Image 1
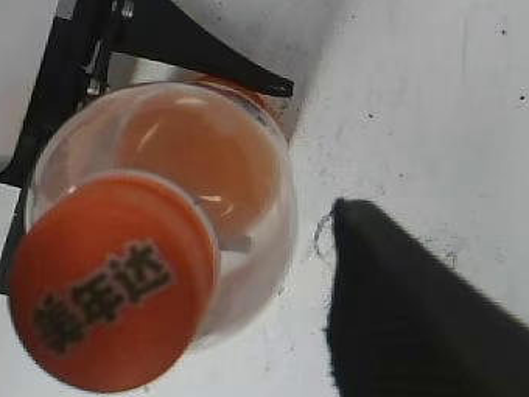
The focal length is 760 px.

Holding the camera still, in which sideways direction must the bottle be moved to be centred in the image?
right
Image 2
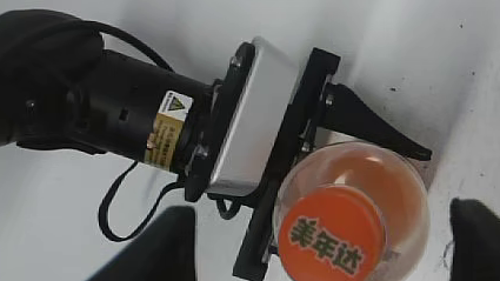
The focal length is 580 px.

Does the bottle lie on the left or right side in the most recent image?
right
